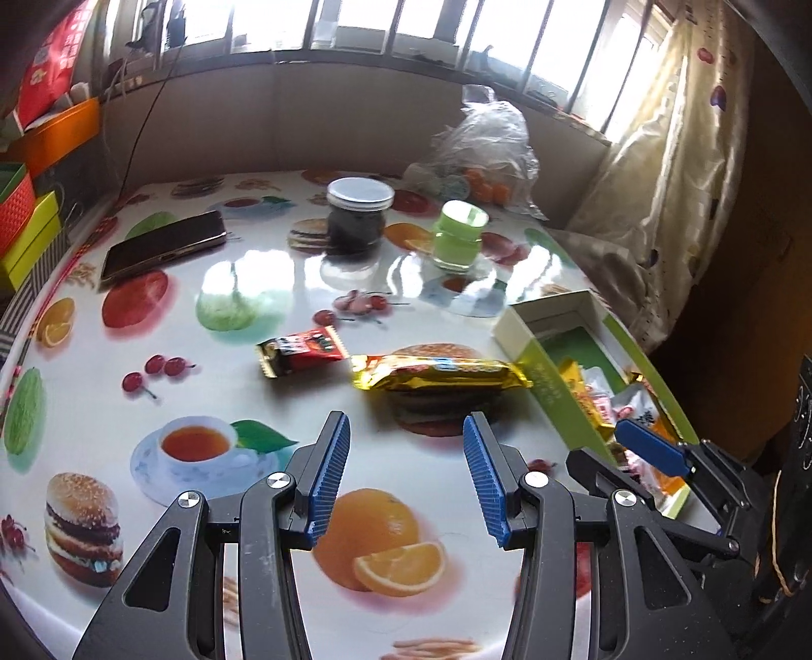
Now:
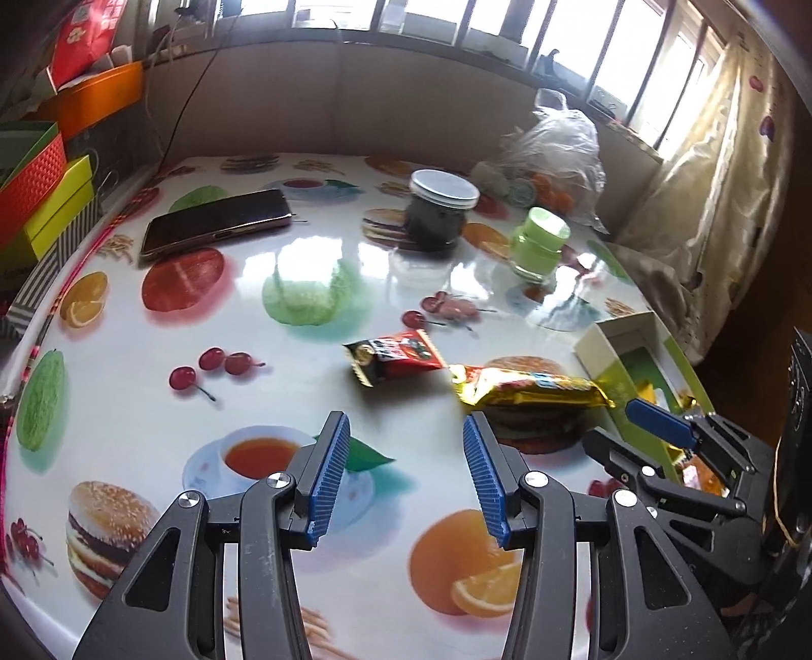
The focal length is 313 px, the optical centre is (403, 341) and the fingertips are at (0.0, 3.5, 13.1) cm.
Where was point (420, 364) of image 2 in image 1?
[322, 356]
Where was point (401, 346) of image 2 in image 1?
[306, 341]
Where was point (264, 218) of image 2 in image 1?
[203, 238]
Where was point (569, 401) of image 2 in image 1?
[475, 383]
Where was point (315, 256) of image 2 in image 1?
[244, 269]
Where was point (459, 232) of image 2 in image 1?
[378, 233]
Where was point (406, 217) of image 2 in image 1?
[328, 225]
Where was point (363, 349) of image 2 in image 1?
[270, 346]
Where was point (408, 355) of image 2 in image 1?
[311, 349]
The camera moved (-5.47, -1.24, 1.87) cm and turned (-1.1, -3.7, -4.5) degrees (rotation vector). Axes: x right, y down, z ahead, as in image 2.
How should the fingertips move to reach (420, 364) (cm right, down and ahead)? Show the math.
In image 1: (322, 356)
Lens distortion: small
With the camera's turn undone = (322, 356) rotated by (1.1, 3.7, 4.5) degrees = (343, 344)
Parallax in x = 343 - 420 = -77 px
Pixels from centre = 343 - 403 = -60 px
Depth = (focal length × move right - pixels from centre × move ahead) / parallax = (313 × (-5.47) - (-60) × 1.87) / (-77) = (-1712.11 - (-112.2)) / (-77) = -1599.91 / (-77) = 20.8 cm
Right of the camera = (x - centre x) × depth / focal length = (420 - 403) × 20.8 / 313 = 1.1 cm
Down from the camera = (y - centre y) × depth / focal length = (364 - 341) × 20.8 / 313 = 1.5 cm
Offset = (right, down, depth) - fingertips = (1.1, 1.5, 20.8) - (0.0, 3.5, 13.1) = (1.1, -2.0, 7.7) cm
Between the fingers? no
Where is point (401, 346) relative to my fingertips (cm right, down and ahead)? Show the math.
In image 1: (306, 341)
Lens distortion: small
With the camera's turn undone = (306, 341) rotated by (1.1, 3.7, 4.5) degrees = (328, 328)
Parallax in x = 328 - 401 = -73 px
Pixels from centre = 328 - 403 = -75 px
Depth = (focal length × move right - pixels from centre × move ahead) / parallax = (313 × (-5.47) - (-75) × 1.87) / (-73) = (-1712.11 - (-140.25)) / (-73) = -1571.86 / (-73) = 21.5 cm
Right of the camera = (x - centre x) × depth / focal length = (401 - 403) × 21.5 / 313 = -0.1 cm
Down from the camera = (y - centre y) × depth / focal length = (346 - 341) × 21.5 / 313 = 0.3 cm
Offset = (right, down, depth) - fingertips = (-0.1, 0.3, 21.5) - (0.0, 3.5, 13.1) = (-0.1, -3.2, 8.4) cm
Between the fingers? no
